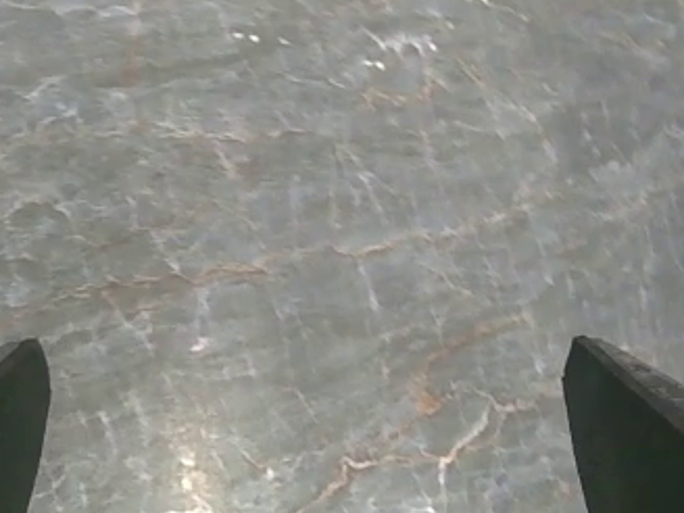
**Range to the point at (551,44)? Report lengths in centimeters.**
45.7cm.

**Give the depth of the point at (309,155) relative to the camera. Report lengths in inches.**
15.2in.

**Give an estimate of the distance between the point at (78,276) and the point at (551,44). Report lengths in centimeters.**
26.3cm.

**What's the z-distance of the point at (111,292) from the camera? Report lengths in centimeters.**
34.2cm.

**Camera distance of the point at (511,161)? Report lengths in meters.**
0.436m.

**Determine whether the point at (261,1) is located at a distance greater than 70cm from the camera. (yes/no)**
No.

